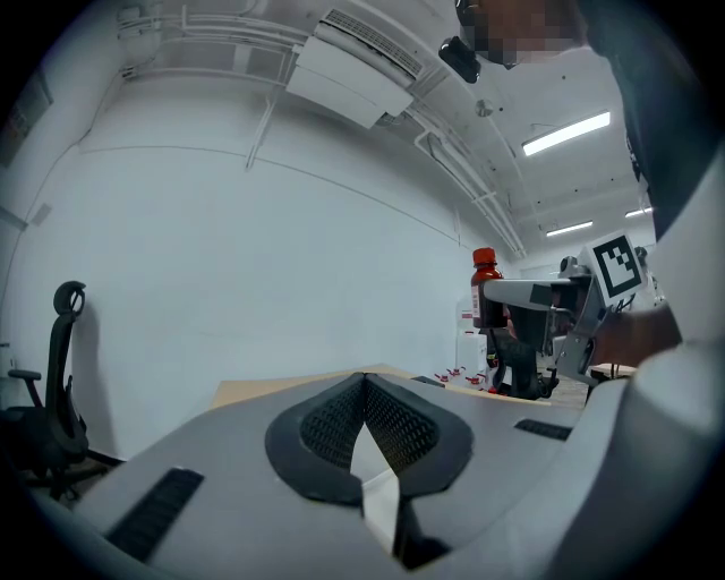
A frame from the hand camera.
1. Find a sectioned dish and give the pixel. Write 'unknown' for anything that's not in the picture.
unknown
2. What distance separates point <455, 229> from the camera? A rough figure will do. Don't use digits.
Two hundred twenty-nine centimetres.
